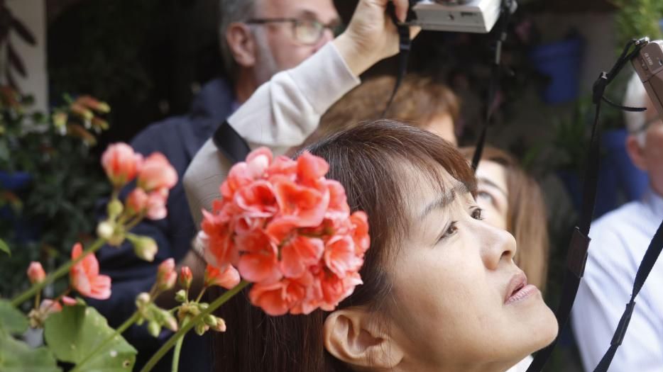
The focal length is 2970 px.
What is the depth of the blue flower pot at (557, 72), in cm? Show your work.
Edge pixels: (560, 39), (559, 103)
Actual size ≈ 8.9 cm
Size in pixels = √((560 - 559)² + (103 - 39)²) = 64 px
Distance = focal length × actual size / size in pixels = 2970 × 8.9 / 64 = 413.0 cm
